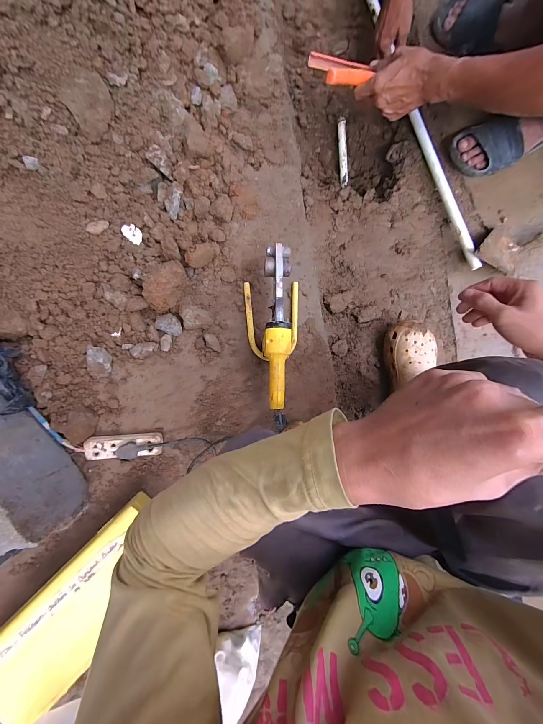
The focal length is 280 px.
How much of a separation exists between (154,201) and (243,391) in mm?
427

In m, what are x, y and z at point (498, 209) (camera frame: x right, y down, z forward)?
(0.521, -0.350, 0.641)

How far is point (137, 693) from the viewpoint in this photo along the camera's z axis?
18.6 centimetres

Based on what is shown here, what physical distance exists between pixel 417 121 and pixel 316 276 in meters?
0.419

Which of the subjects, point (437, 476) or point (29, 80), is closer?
point (437, 476)

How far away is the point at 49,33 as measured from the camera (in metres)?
0.408

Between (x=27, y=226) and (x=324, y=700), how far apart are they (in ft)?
2.427

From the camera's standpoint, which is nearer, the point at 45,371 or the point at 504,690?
the point at 504,690

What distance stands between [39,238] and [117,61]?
31.8cm

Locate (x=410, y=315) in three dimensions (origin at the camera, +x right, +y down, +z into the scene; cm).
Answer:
(33.4, -11.2, 67.2)

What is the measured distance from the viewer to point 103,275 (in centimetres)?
53.9

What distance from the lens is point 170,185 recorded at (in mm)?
548

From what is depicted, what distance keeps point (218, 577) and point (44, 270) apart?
72.7cm

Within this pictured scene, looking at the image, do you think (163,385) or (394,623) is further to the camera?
(163,385)

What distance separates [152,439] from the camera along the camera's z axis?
572 mm

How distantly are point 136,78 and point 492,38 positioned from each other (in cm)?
72.3

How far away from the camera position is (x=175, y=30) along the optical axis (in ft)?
1.677

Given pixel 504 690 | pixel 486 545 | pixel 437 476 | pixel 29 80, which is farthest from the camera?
pixel 29 80

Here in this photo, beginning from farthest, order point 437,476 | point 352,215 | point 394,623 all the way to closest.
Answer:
1. point 352,215
2. point 394,623
3. point 437,476

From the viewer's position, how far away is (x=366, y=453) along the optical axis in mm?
173

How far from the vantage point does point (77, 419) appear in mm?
539

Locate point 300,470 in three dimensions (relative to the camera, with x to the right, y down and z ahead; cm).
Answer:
(2.0, 7.4, 19.2)

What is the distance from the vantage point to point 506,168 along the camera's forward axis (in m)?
0.621
